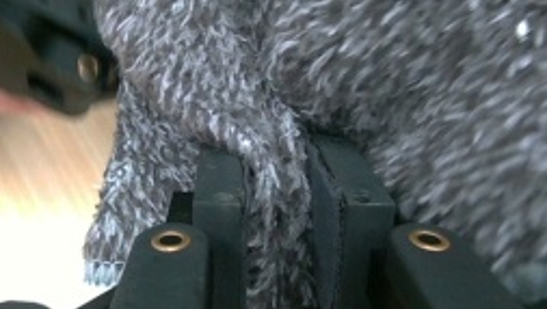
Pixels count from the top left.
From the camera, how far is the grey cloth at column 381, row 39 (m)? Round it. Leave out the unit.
0.09

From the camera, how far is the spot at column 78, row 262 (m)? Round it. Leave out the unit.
0.18

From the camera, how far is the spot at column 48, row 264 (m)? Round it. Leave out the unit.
0.18

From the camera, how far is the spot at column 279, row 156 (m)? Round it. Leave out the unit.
0.09

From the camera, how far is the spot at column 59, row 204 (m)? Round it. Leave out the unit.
0.19

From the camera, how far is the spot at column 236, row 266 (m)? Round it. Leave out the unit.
0.08

